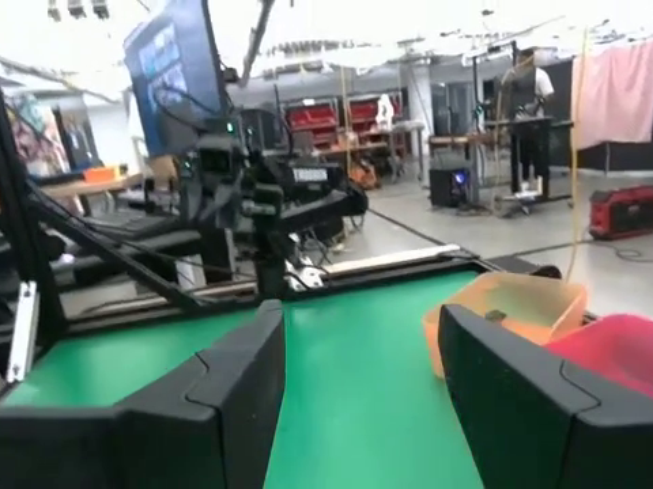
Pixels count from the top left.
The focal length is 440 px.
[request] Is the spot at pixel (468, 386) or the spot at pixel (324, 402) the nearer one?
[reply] spot at pixel (468, 386)
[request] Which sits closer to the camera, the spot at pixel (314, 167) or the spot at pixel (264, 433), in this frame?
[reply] spot at pixel (264, 433)
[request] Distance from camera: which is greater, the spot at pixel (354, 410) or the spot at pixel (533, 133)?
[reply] spot at pixel (533, 133)
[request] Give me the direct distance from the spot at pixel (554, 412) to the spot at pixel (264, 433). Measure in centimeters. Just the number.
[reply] 5.0
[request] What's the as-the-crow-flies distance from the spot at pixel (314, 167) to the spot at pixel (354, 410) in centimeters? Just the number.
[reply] 48.1
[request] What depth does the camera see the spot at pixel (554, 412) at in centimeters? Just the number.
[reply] 6.1
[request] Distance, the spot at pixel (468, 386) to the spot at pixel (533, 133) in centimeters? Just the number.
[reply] 488.1
